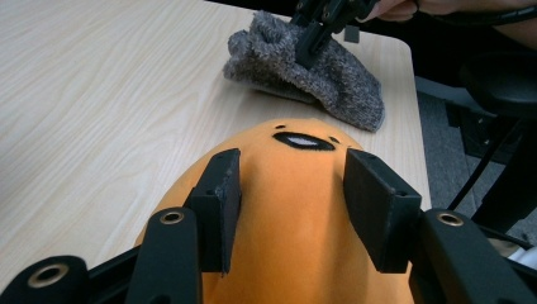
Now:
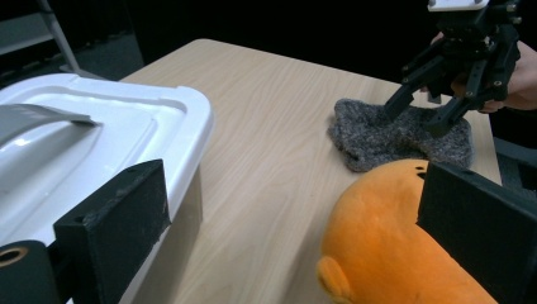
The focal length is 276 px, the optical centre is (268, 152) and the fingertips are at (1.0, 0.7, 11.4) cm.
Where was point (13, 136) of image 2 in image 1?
out of view
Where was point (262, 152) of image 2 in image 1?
[111, 129]
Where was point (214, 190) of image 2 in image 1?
[19, 200]
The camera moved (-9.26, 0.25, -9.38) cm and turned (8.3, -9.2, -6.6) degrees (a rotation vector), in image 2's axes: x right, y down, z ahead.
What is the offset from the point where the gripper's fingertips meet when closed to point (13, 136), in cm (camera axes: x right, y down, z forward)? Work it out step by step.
In image 1: out of view, so can't triangulate
Estimated depth ≈ 13.9 cm
Right of the camera ≈ -13.0 cm
Down from the camera ≈ -0.8 cm
Offset = (right, down, depth) − fingertips = (-13.0, -0.8, 13.9) − (1.0, 0.7, 11.4) = (-14.0, -1.5, 2.5) cm
Would the fingertips close on that exact spot? no
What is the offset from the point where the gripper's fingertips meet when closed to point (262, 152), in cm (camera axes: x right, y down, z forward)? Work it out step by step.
In image 1: (111, 129)
Lens distortion: small
With the camera's turn undone = (111, 129) rotated by (-8.3, 9.2, 6.6) degrees = (167, 155)
Disparity in x = 167 − 262 = -95 px
Pixels from centre = 167 − 268 = -101 px
Depth = (focal length × move right − pixels from centre × move ahead) / disparity = (276 × (-9.26) − (-101) × (-9.38)) / (-95) = (-2555.76 − 947.38) / (-95) = -3503.14 / (-95) = 36.9 cm
Right of the camera = (x − centre x) × depth / focal length = (262 − 268) × 36.9 / 276 = -0.8 cm
Down from the camera = (y − centre y) × depth / focal length = (152 − 152) × 36.9 / 276 = 0.0 cm
Offset = (right, down, depth) − fingertips = (-0.8, 0.0, 36.9) − (1.0, 0.7, 11.4) = (-1.8, -0.7, 25.5) cm
Would the fingertips close on that exact spot? no
